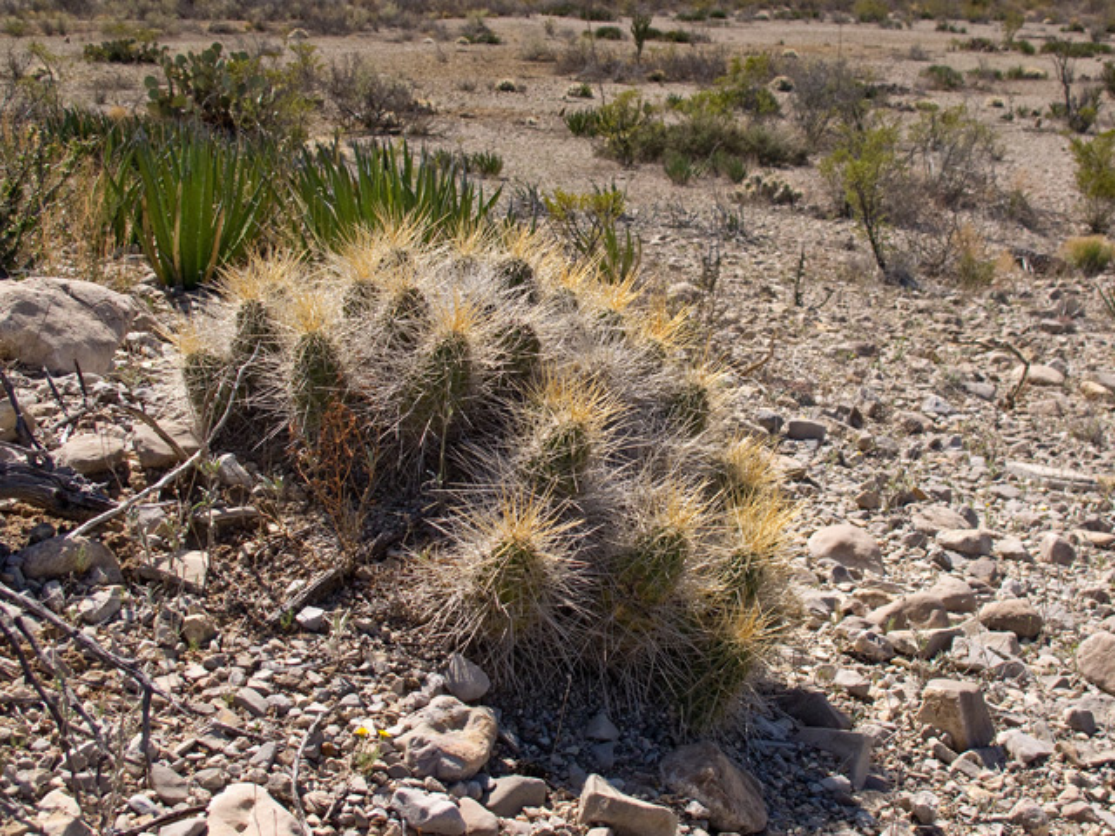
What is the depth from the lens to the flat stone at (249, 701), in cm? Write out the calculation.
Opposite edges: (234, 693), (267, 712)
Real span parallel to the image plane ≈ 9.7 cm
Span in pixels = √((267 - 234)² + (712 - 693)²) = 38 px
Focal length ≈ 940 px
Distance = focal length × real span / span in pixels = 940 × 9.7 / 38 = 239.9 cm
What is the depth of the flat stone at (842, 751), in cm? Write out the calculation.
Opposite edges: (800, 727), (865, 783)
Real span parallel to the image plane ≈ 27.1 cm
Span in pixels = √((865 - 800)² + (783 - 727)²) = 86 px
Distance = focal length × real span / span in pixels = 940 × 27.1 / 86 = 296.2 cm
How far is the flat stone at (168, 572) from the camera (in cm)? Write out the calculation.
Opposite edges: (138, 566), (205, 585)
Real span parallel to the image plane ≈ 20.6 cm
Span in pixels = √((205 - 138)² + (585 - 566)²) = 70 px
Distance = focal length × real span / span in pixels = 940 × 20.6 / 70 = 276.6 cm
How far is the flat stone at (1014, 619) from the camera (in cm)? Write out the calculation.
Opposite edges: (981, 608), (1042, 626)
Real span parallel to the image plane ≈ 26.1 cm
Span in pixels = √((1042 - 981)² + (626 - 608)²) = 64 px
Distance = focal length × real span / span in pixels = 940 × 26.1 / 64 = 383.3 cm
